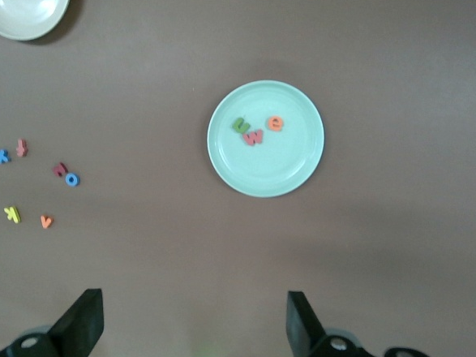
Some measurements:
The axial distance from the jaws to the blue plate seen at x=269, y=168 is 0.411 meters.
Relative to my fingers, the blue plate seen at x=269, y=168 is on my right.
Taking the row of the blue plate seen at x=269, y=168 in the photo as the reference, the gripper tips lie below it.
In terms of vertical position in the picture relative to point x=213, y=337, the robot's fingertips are further up.
